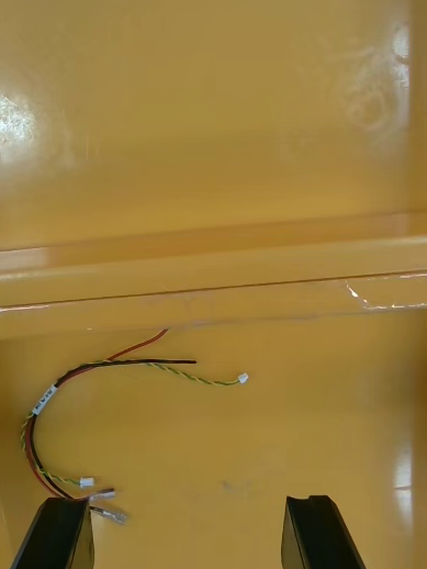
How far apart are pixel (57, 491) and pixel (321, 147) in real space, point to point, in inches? Roughly 10.6 inches in a straight line.
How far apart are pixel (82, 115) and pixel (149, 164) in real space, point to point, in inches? Roughly 1.7 inches in a straight line.
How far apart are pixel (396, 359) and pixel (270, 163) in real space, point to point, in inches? Roughly 5.4 inches in a straight line.
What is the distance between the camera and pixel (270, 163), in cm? 23.9 centimetres.
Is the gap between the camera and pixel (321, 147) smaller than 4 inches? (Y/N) N
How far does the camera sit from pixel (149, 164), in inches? Estimated at 9.4 inches.
